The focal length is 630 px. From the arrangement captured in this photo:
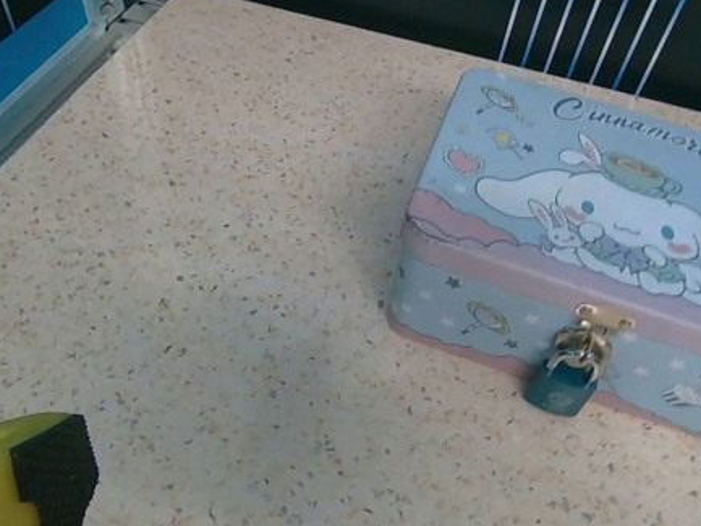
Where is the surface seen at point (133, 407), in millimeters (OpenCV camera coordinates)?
(-90, 60, 273)

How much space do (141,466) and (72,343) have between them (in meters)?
0.068

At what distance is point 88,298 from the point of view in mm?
304

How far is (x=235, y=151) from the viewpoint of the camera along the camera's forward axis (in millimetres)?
376

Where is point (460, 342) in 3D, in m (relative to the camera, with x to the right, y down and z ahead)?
(0.051, 0.036, 0.290)

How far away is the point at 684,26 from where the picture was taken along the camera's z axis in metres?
0.429

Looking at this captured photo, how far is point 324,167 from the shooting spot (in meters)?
0.374

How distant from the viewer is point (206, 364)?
287 mm

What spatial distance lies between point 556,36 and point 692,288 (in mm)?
285

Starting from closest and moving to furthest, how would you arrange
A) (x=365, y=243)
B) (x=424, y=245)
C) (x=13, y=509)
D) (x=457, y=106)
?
(x=13, y=509), (x=424, y=245), (x=457, y=106), (x=365, y=243)

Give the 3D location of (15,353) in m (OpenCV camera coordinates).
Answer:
(-0.145, 0.039, 0.283)

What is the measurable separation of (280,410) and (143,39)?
298 mm

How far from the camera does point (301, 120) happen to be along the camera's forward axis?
40.0 centimetres

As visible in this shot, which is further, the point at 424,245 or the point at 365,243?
the point at 365,243

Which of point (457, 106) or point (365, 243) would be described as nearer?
point (457, 106)

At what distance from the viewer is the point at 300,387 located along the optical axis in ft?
0.931

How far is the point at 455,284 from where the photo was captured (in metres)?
0.261

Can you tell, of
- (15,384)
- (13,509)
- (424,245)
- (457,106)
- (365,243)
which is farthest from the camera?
(365,243)

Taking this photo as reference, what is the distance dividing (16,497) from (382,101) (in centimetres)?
37.2

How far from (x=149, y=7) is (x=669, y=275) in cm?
43.0

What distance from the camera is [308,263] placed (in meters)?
0.328

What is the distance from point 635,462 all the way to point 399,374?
0.110 metres

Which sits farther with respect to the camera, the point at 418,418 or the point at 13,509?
the point at 418,418
